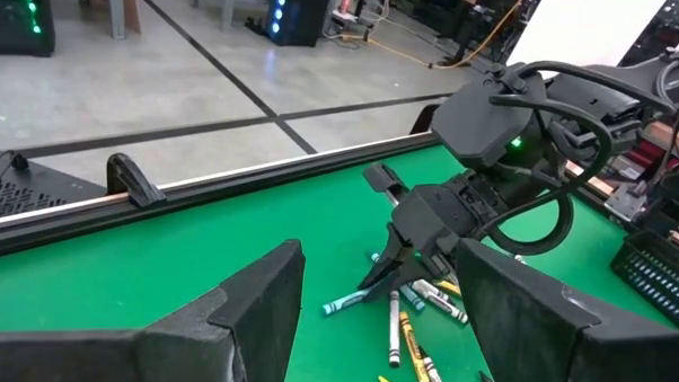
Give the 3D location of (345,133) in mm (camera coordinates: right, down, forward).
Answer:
(28, -253, 1615)

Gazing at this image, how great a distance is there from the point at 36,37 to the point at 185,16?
837 mm

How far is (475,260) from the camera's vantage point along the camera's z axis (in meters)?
0.092

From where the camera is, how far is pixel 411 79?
7.780 ft

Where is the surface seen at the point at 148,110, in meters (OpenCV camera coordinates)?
(-0.674, -0.282, 1.294)

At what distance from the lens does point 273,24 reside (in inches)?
74.56

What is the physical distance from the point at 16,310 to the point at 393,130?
165.8cm

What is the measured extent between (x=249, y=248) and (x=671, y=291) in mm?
527

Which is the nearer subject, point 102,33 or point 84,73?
point 84,73

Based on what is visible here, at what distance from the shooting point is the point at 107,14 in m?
1.746

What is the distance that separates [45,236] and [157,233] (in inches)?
2.94

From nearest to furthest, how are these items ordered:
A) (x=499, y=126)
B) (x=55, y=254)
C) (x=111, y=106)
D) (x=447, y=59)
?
(x=499, y=126), (x=55, y=254), (x=111, y=106), (x=447, y=59)

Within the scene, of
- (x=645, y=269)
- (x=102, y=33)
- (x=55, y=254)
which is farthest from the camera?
(x=102, y=33)

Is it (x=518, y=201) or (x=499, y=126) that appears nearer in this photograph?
(x=499, y=126)

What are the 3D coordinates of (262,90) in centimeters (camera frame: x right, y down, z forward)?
(-34.4, -44.7, 163.5)

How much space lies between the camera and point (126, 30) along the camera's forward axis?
1.658 meters

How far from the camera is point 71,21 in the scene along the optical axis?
62.69 inches

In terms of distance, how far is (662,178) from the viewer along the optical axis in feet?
1.776

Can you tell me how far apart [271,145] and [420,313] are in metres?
1.121

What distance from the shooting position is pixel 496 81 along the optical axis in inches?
9.89

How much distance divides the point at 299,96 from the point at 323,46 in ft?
2.524

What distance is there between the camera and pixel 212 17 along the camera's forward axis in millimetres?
2087

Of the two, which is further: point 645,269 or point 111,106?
point 111,106
